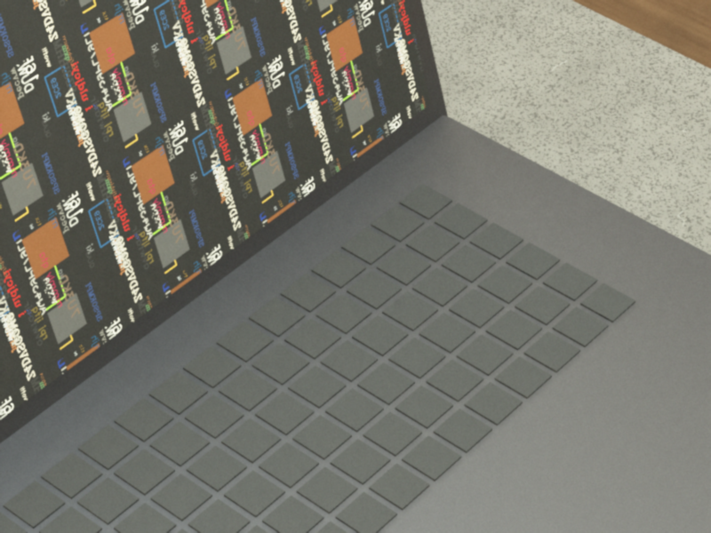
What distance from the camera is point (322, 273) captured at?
89.2 cm

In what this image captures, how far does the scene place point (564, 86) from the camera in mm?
1009

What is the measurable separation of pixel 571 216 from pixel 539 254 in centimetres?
3.0

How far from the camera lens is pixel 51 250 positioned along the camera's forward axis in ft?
2.69

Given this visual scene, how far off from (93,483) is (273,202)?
0.516ft

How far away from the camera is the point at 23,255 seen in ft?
2.66

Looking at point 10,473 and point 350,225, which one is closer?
point 10,473

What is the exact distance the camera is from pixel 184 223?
2.845 ft

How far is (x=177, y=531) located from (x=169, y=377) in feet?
0.26

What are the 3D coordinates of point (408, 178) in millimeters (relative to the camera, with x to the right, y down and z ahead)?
(23, -38, 939)

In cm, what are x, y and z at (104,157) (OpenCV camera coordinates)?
(-9.6, -4.2, 83.0)

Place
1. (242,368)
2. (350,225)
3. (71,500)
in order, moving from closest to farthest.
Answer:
(71,500)
(242,368)
(350,225)

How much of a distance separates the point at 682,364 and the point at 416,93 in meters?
0.18

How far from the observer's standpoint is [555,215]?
0.92 m

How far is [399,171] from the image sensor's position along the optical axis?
942 mm

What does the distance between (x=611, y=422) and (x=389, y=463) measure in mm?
88

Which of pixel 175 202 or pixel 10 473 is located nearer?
pixel 10 473

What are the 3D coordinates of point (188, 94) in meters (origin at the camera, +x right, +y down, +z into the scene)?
(-0.066, -0.068, 0.855)

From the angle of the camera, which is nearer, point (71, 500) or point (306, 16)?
point (71, 500)

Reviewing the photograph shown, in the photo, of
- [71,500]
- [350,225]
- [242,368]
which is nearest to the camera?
[71,500]

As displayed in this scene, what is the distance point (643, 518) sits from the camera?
0.80 metres

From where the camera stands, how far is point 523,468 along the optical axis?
32.07 inches

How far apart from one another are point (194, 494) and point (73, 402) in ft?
0.22
